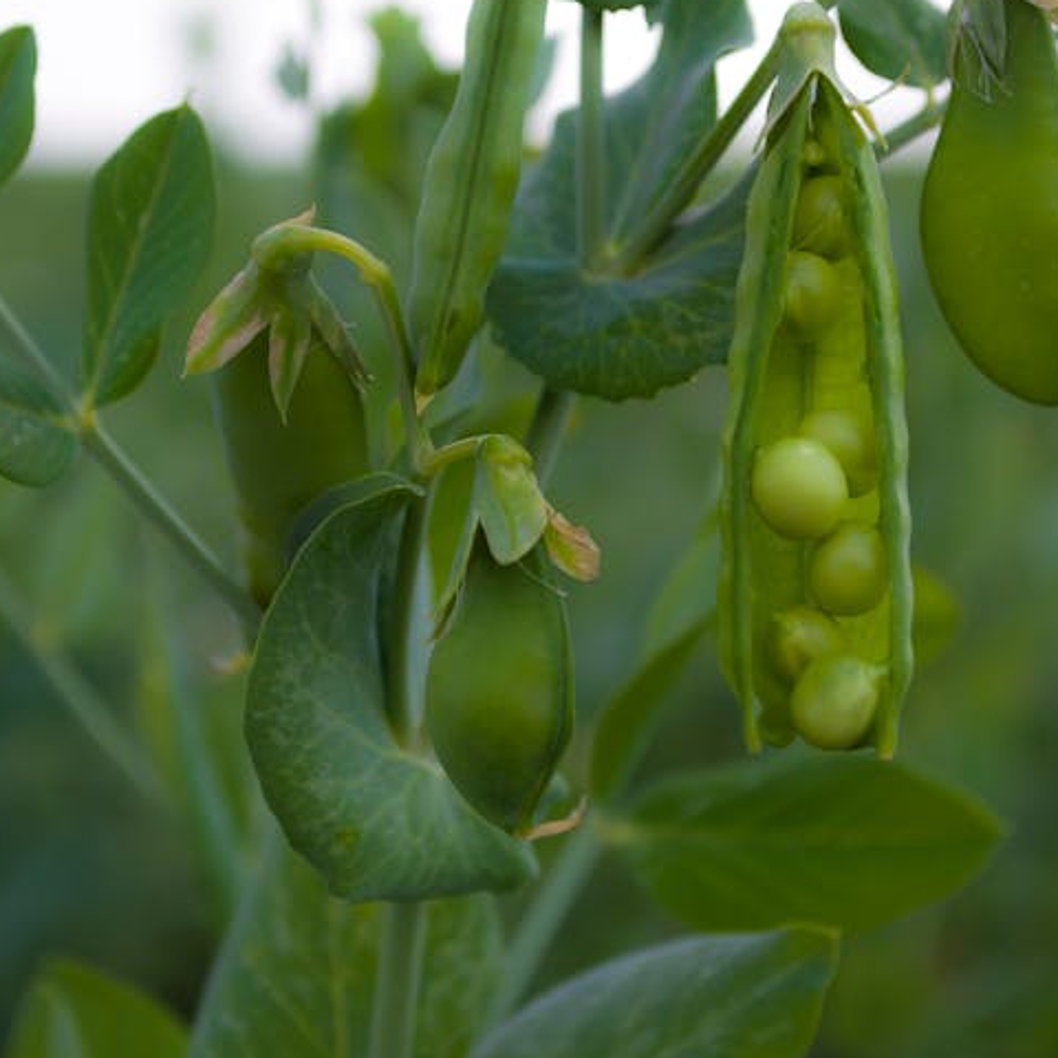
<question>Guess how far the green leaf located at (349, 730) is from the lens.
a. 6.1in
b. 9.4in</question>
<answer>b</answer>
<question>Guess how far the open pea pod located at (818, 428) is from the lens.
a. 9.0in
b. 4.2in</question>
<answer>a</answer>
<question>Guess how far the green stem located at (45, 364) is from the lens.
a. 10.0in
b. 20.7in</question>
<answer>a</answer>
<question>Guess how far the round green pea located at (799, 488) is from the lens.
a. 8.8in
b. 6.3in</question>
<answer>a</answer>
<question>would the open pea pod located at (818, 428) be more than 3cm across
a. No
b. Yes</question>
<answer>a</answer>
